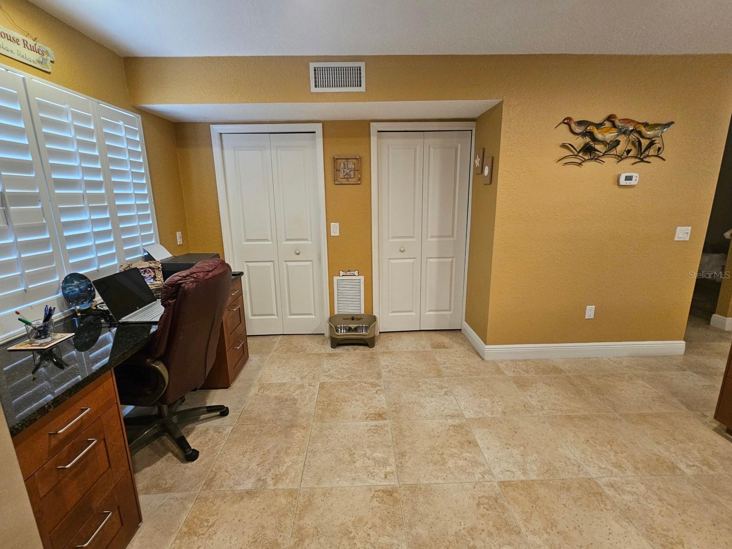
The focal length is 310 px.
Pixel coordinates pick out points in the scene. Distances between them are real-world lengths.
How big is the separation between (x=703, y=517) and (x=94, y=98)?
3.84 meters

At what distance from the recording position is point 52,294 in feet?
5.27

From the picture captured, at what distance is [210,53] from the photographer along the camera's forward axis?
2174 mm

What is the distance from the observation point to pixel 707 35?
2000 millimetres

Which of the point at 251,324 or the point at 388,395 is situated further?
the point at 251,324

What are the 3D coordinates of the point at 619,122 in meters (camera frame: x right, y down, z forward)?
(1.88, -1.13, 2.33)

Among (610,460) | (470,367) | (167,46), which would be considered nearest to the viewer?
(610,460)

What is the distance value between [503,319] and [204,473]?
7.78 feet

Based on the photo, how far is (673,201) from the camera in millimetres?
2482

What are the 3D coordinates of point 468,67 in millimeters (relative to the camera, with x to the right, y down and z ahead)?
(735, -1477, 2250)

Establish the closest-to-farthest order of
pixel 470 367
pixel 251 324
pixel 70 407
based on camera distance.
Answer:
1. pixel 70 407
2. pixel 470 367
3. pixel 251 324

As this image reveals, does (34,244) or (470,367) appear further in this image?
(470,367)

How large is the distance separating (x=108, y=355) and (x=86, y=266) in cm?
86

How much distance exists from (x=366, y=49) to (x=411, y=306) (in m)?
2.25

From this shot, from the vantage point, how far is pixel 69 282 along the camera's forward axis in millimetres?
1653

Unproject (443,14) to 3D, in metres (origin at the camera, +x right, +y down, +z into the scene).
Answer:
(0.44, -1.46, 1.77)

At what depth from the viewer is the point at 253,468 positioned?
5.49ft

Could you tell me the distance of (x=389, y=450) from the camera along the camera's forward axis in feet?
5.82

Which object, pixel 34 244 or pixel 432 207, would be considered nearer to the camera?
pixel 34 244

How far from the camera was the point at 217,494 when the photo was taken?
1.53m

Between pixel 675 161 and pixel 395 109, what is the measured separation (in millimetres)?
2187

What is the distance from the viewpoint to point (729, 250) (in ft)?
10.4

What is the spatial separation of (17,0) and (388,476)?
9.65ft
